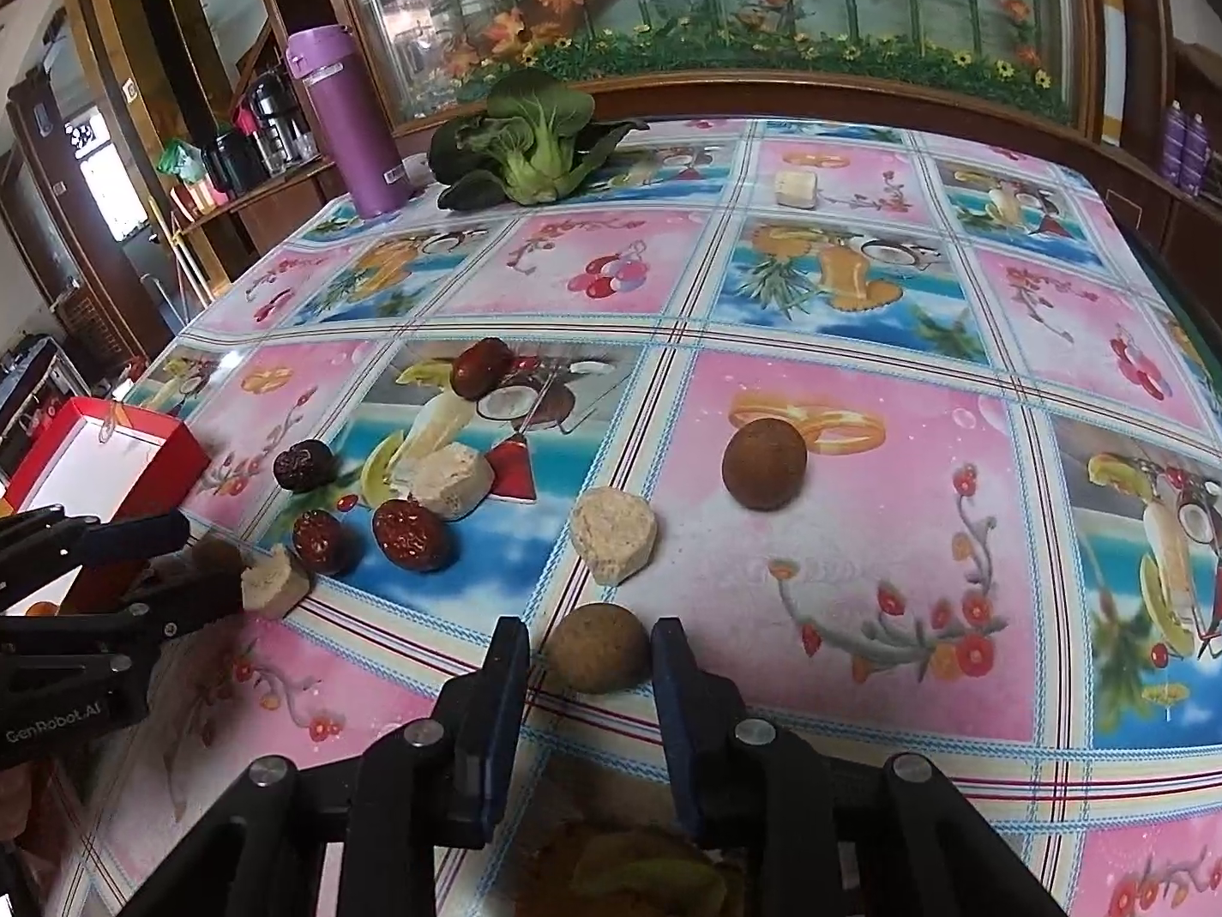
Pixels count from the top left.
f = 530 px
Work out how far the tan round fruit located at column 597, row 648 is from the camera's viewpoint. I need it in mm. Around 114 mm
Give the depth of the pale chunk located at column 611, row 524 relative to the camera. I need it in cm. Around 13.9 cm
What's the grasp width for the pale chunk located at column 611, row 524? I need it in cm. Around 2.3 cm
